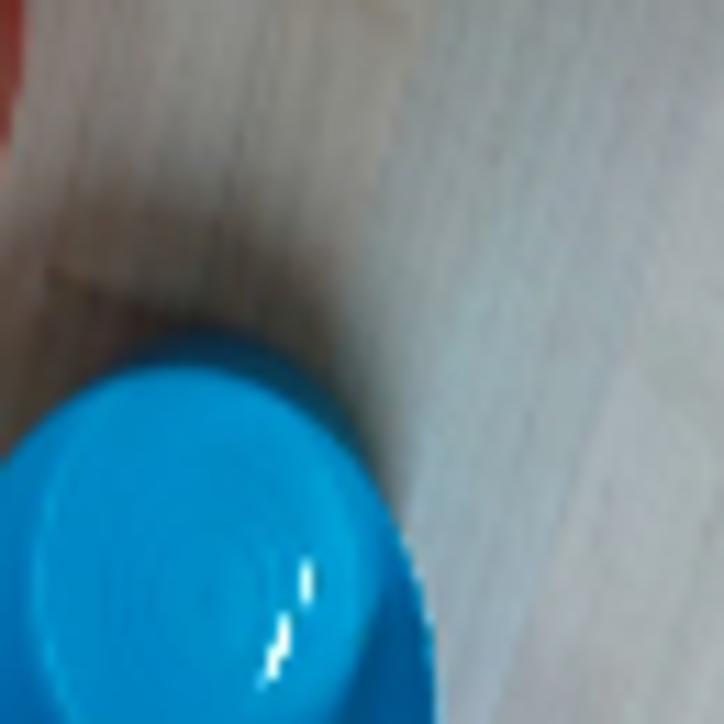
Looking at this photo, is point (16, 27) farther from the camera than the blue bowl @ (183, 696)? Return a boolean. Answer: False
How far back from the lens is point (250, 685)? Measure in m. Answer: About 0.377 metres
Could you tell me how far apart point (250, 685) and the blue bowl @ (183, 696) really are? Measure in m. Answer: About 0.018 metres
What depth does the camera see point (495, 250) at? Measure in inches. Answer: About 13.6 inches
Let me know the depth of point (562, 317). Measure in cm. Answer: About 34.8 centimetres
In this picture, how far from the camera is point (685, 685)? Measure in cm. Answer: About 36.9 centimetres
